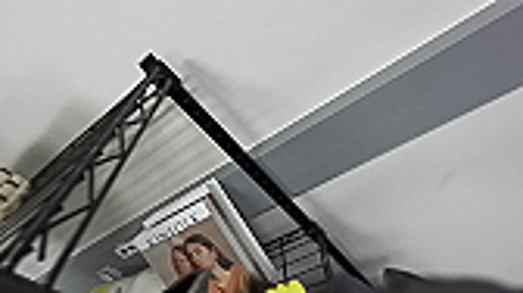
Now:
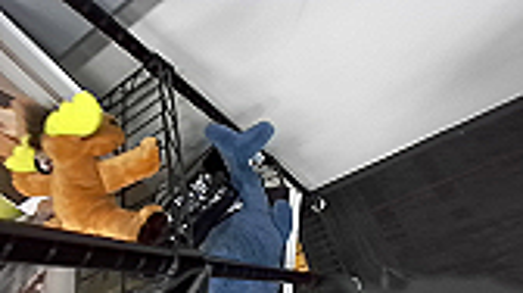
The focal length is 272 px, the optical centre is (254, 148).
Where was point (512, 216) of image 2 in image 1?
out of view
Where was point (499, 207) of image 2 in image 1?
out of view
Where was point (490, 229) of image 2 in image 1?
out of view
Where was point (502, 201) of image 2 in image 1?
out of view
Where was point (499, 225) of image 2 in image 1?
out of view
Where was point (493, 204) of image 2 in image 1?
out of view
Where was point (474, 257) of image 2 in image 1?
out of view
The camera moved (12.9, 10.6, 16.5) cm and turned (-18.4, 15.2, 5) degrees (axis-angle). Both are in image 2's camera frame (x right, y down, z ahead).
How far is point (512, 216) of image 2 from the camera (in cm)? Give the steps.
In image 1: out of view, so can't triangulate
Estimated depth ≈ 91.8 cm
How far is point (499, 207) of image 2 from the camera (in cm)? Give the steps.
In image 1: out of view, so can't triangulate
Estimated depth ≈ 94.3 cm
